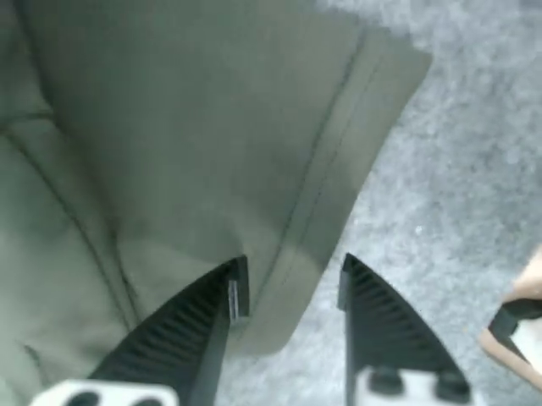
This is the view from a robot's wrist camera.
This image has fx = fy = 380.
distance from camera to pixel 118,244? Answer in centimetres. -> The camera is 12.0 cm from pixel 118,244.
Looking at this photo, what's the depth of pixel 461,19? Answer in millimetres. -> The depth is 96 mm.
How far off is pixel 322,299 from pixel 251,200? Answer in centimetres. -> It's about 4.8 cm.
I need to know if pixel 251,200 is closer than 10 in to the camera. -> yes
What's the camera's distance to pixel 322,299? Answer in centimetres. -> Roughly 13.8 cm from the viewpoint.
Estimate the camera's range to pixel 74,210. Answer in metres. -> I'd say 0.108 m.
